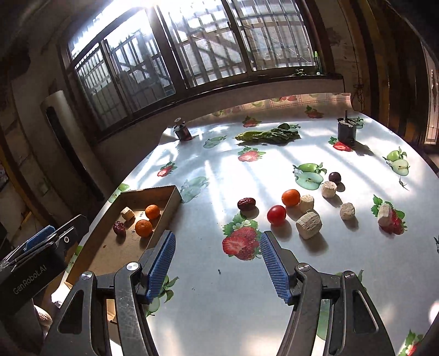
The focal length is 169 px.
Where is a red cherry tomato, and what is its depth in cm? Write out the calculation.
Location: (276, 215)
Edges: (276, 205), (276, 225)
Size in the image = 225 - 205 = 20 px
Physical size ≈ 3.0 cm
Distance from the camera = focal length × physical size / size in the image = 169 × 3.0 / 20 = 25.4 cm
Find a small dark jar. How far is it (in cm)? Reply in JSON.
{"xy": [182, 131], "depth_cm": 68.6}
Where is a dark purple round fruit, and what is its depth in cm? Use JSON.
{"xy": [334, 177], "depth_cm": 25.7}
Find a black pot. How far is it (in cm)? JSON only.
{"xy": [347, 130], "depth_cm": 32.2}
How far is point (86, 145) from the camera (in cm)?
146.2
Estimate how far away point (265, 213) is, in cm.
27.4
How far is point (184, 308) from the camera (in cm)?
18.3
